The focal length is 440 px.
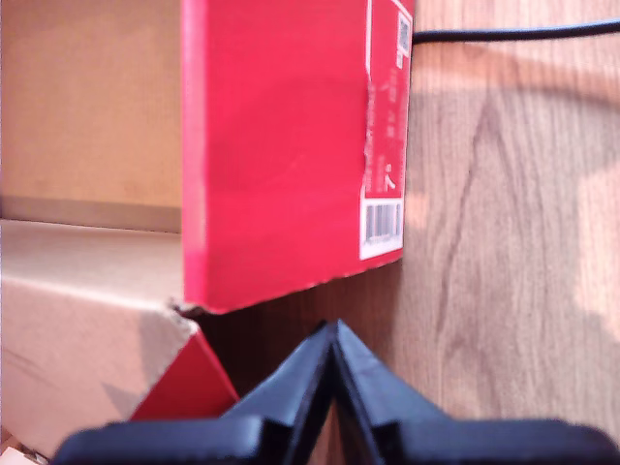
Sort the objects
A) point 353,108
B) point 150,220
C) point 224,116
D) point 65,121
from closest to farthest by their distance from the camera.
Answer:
point 224,116 < point 353,108 < point 150,220 < point 65,121

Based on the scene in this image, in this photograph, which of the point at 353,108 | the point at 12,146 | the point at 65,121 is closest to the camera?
the point at 353,108

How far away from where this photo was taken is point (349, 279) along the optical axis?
0.20 meters

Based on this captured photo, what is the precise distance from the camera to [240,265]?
9.0 cm

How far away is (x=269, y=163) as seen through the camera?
0.10 meters

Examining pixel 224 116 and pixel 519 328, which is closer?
pixel 224 116

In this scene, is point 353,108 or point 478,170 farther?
point 478,170

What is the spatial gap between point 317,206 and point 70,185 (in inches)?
9.74

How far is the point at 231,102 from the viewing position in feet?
0.28

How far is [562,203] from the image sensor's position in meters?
0.15

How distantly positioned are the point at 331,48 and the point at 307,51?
0.01 m

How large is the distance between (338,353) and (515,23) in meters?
0.13

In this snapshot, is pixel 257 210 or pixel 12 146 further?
pixel 12 146

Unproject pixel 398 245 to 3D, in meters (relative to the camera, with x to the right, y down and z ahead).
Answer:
(0.030, 0.002, 0.170)

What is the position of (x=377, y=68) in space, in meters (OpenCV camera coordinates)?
(0.017, -0.054, 0.136)

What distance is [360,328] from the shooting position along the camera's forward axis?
194mm

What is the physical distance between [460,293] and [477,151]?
5.4cm

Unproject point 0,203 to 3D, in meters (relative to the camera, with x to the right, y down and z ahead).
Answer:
(-0.250, -0.029, 0.343)

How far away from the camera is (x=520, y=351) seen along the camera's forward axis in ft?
0.53

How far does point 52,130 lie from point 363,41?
0.857 ft

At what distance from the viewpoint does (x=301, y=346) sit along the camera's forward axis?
0.11 meters

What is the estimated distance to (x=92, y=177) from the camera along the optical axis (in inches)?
11.05

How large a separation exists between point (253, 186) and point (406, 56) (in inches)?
3.80
